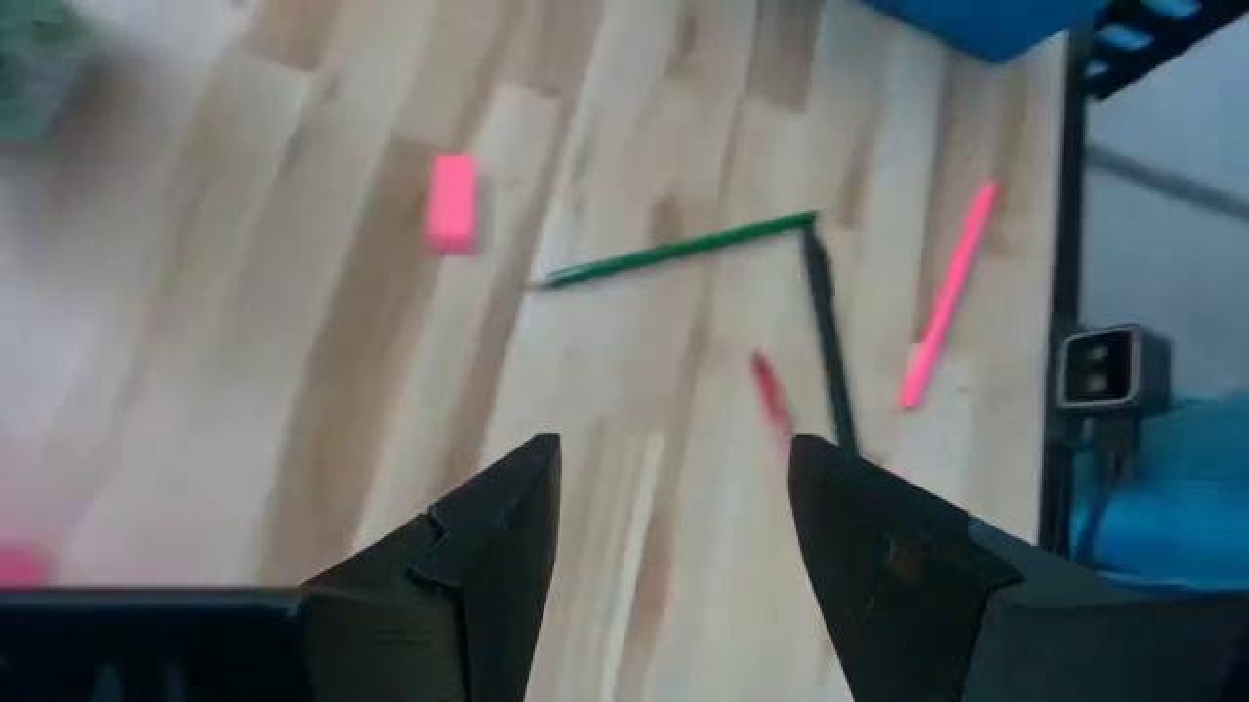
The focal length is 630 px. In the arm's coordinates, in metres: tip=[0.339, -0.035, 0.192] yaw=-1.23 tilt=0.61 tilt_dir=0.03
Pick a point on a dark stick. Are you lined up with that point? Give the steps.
Dark stick: pixel (816, 262)
Where the gripper would land if lowered straight down: (562, 491)
Error right in the image ≈ 0.141 m
Error up in the image ≈ 0.127 m
Image right, in the arm's axes = (cos(yaw), sin(yaw)) = (cos(-1.23), sin(-1.23)) = (0.334, -0.942)
Image up, in the arm's axes = (-sin(yaw), cos(yaw)) = (0.942, 0.334)
Move = error right × image right + error up × image up = 0.141 × (0.334, -0.942) + 0.127 × (0.942, 0.334) = (0.167, -0.090) m
New position = tip + move = (0.339, -0.035) + (0.167, -0.090) = (0.506, -0.125) m
Distance to move = √(0.167² + (-0.090)²) = 0.190 m
Lined up (within 0.02 m)? 0.190 ≥ 0.02, so no
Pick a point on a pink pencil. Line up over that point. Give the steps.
Pink pencil: pixel (982, 205)
Where the gripper would land if lowered straight down: (562, 491)
Error right in the image ≈ 0.260 m
Error up in the image ≈ 0.177 m
Image right, in the arm's axes = (cos(yaw), sin(yaw)) = (cos(-1.23), sin(-1.23)) = (0.334, -0.942)
Image up, in the arm's axes = (-sin(yaw), cos(yaw)) = (0.942, 0.334)
Move = error right × image right + error up × image up = 0.260 × (0.334, -0.942) + 0.177 × (0.942, 0.334) = (0.254, -0.186) m
New position = tip + move = (0.339, -0.035) + (0.254, -0.186) = (0.593, -0.221) m
Distance to move = √(0.254² + (-0.186)²) = 0.315 m
Lined up before the move (within 0.02 m)? 0.315 ≥ 0.02, so no
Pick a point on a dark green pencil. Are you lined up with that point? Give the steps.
Dark green pencil: pixel (730, 236)
Where the gripper would land if lowered straight down: (562, 491)
Error right in the image ≈ 0.089 m
Error up in the image ≈ 0.138 m
Image right, in the arm's axes = (cos(yaw), sin(yaw)) = (cos(-1.23), sin(-1.23)) = (0.334, -0.942)
Image up, in the arm's axes = (-sin(yaw), cos(yaw)) = (0.942, 0.334)
Move = error right × image right + error up × image up = 0.089 × (0.334, -0.942) + 0.138 × (0.942, 0.334) = (0.160, -0.038) m
New position = tip + move = (0.339, -0.035) + (0.160, -0.038) = (0.499, -0.073) m
Distance to move = √(0.160² + (-0.038)²) = 0.164 m
Lined up (within 0.02 m)? 0.164 ≥ 0.02, so no
